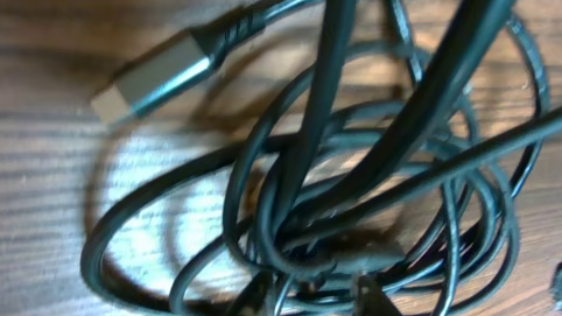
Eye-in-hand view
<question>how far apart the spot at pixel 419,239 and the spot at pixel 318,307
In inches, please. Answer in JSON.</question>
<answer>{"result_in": 2}</answer>
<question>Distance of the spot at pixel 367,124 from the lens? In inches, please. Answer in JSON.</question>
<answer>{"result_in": 5}</answer>
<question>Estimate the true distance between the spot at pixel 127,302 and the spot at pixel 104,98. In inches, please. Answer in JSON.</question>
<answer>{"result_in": 3}</answer>
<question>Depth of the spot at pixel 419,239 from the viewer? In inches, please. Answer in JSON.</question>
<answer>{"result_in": 6}</answer>
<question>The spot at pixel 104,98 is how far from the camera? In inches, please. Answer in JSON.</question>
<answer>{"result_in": 4}</answer>
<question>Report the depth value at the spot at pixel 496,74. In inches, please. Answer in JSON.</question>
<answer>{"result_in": 5}</answer>
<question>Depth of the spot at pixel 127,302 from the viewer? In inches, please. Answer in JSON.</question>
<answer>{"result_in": 5}</answer>
